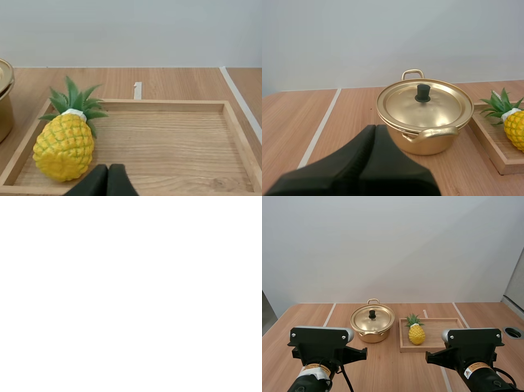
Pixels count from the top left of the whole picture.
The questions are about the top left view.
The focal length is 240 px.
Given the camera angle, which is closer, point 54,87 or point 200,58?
point 54,87

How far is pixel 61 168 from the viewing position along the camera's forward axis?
8.84 inches

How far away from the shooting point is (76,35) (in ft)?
1.498

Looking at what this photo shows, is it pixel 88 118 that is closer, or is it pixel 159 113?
pixel 88 118

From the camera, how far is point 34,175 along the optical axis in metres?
0.258

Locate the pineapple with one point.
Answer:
(66, 144)

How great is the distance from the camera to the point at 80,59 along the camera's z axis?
1.583 feet

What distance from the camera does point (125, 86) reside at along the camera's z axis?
0.427 meters

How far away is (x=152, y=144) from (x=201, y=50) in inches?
9.74

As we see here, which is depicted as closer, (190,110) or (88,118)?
(88,118)

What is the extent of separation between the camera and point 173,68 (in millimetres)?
480

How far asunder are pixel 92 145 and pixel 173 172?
9.1cm

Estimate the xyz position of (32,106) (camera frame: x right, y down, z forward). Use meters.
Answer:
(-0.154, 0.014, 0.384)

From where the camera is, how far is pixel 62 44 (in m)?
0.468

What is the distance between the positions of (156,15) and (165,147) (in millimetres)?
248

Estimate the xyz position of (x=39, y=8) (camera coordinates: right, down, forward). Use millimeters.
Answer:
(-160, -157, 433)

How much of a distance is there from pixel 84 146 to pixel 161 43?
28.6cm

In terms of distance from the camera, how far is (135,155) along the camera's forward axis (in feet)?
0.912
